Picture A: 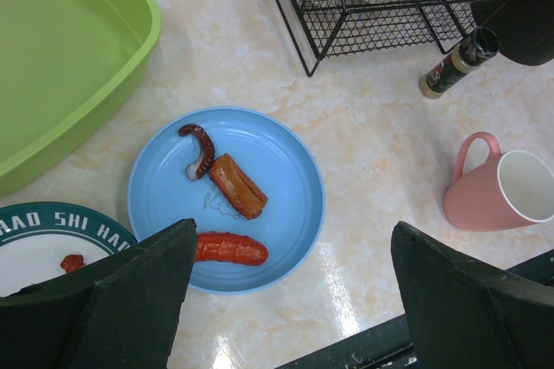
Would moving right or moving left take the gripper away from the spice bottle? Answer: left
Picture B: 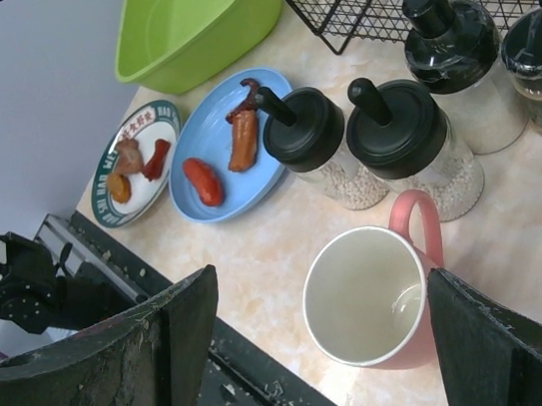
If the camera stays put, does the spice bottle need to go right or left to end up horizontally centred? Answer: left
